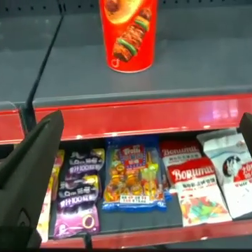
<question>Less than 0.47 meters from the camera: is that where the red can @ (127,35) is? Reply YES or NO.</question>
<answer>YES.</answer>
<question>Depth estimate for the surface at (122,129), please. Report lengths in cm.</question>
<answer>26.7</answer>
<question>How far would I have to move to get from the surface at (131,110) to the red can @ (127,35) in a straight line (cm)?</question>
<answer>8.8</answer>
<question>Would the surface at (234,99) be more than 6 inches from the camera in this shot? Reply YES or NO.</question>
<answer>YES.</answer>
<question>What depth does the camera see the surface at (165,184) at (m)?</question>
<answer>0.623</answer>
